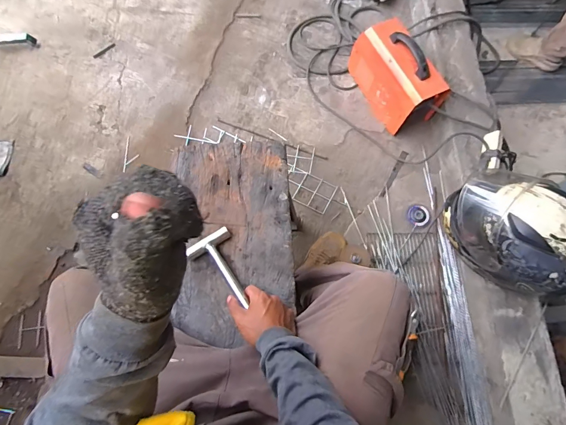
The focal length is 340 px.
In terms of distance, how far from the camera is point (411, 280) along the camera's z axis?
3.456ft

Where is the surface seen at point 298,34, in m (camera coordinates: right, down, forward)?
(0.061, -0.724, 1.376)

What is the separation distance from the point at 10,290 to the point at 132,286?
110.2cm

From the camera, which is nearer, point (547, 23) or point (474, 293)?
point (474, 293)

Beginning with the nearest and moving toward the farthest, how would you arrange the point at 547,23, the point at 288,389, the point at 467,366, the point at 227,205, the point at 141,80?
the point at 288,389 < the point at 227,205 < the point at 467,366 < the point at 141,80 < the point at 547,23

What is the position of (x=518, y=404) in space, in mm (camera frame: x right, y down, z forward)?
(587, 479, 869)

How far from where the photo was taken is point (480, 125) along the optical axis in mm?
1104

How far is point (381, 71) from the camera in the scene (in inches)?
44.17

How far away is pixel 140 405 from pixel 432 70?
1.130m

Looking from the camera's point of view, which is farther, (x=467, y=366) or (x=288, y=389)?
(x=467, y=366)

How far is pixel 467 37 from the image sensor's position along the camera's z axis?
1.239 metres

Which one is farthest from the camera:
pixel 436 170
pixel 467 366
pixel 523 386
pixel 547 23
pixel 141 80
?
pixel 547 23

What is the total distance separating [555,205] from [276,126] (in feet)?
2.712

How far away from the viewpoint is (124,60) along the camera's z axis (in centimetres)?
132.2

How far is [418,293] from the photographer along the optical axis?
1040mm

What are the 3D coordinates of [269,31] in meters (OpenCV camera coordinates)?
(-0.056, -0.745, 1.387)

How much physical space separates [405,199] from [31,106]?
1.423 m

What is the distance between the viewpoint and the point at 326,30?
1.379 metres

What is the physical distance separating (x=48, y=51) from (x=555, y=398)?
201.1 cm

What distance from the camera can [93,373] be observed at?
241 millimetres

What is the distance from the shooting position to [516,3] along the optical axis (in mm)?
1811

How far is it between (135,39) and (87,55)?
0.202m

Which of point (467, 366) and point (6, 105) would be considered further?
point (6, 105)
